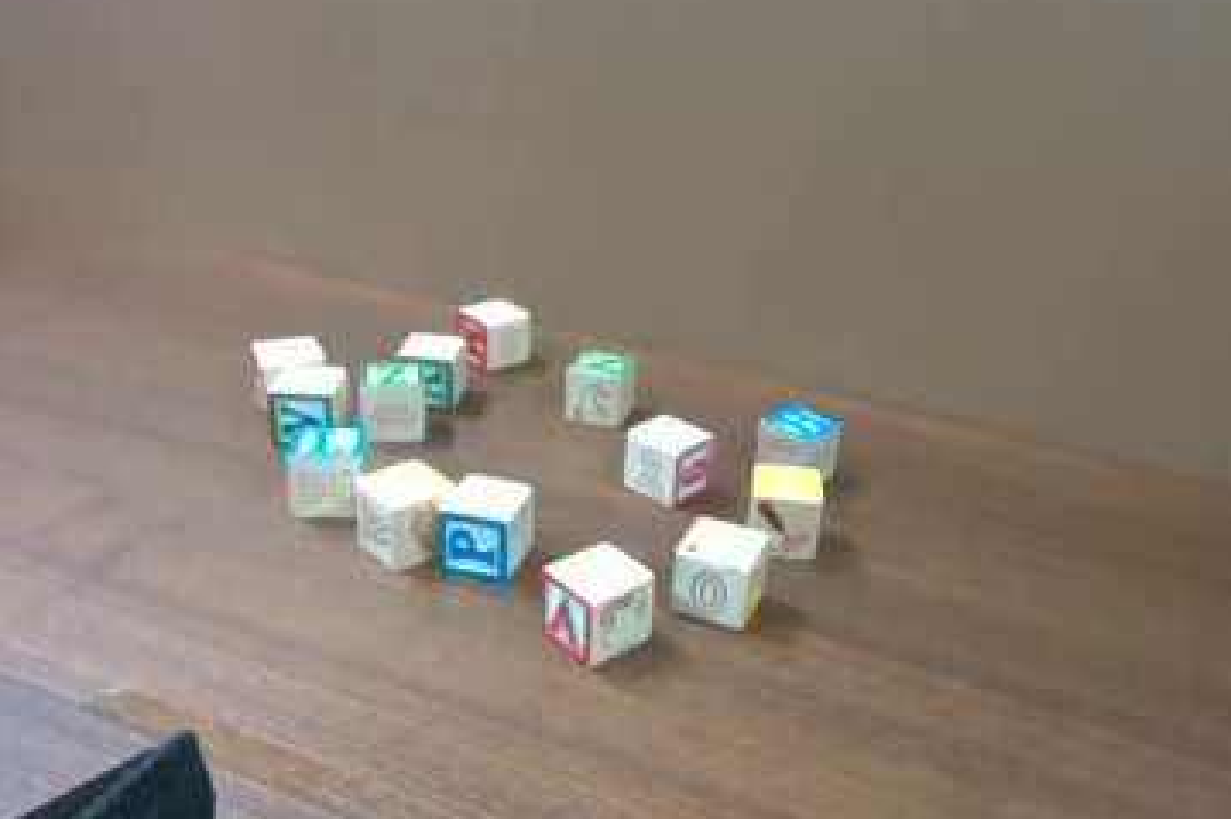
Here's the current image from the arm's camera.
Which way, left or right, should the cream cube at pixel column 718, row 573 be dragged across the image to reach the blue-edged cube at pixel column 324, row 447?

left

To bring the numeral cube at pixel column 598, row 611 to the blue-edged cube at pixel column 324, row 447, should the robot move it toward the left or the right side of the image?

left

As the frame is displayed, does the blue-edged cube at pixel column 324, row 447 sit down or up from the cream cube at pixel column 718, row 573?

up

